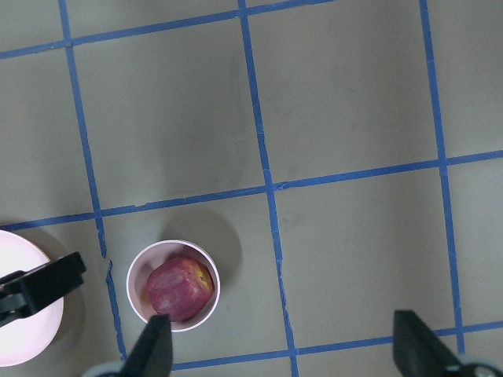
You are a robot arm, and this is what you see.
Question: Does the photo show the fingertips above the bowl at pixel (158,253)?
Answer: No.

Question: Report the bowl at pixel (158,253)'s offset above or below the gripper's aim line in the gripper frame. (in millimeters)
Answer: In the gripper frame, the vertical correction needed to align with the bowl at pixel (158,253) is 66 mm down.

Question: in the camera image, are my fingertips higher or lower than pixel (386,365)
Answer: The fingertips are higher in the camera image.

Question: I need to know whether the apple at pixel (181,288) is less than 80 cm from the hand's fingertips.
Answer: Yes.

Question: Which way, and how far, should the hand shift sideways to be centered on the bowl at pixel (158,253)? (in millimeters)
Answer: 146 mm to the left.

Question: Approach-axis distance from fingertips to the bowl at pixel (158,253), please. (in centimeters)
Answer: 33.7 cm or so.

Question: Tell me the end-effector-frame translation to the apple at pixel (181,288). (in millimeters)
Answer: It's 106 mm to the left, 100 mm down and 294 mm forward in the gripper's frame.

